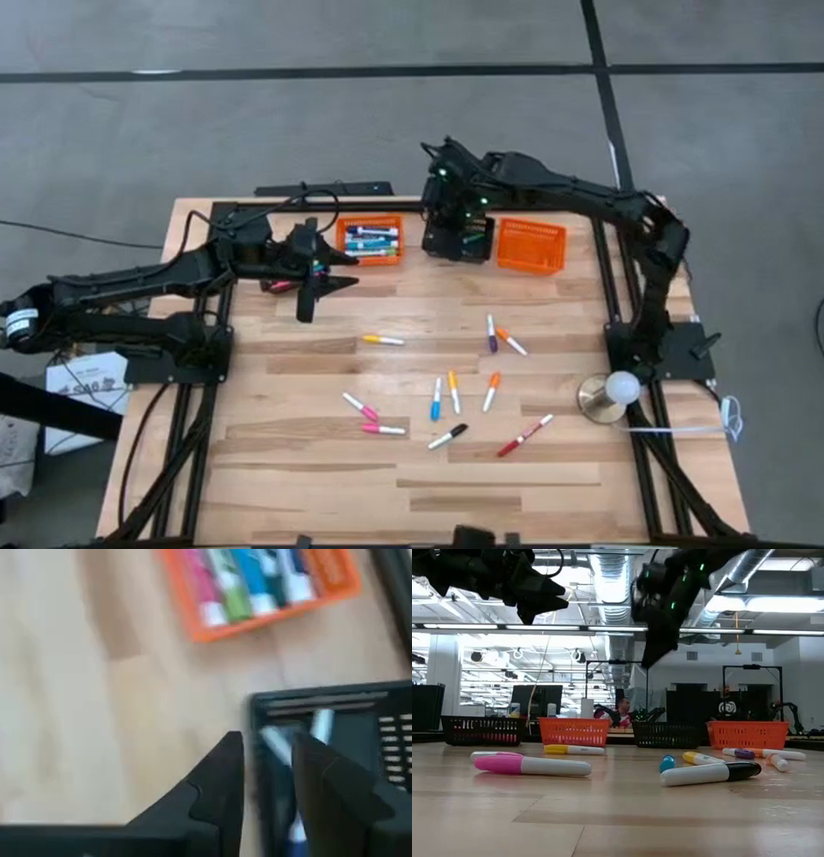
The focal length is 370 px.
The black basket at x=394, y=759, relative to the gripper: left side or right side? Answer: right
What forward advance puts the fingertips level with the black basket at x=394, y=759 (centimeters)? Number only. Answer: 12.6
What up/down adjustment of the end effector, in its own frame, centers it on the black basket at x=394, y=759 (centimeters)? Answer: 8.7 down
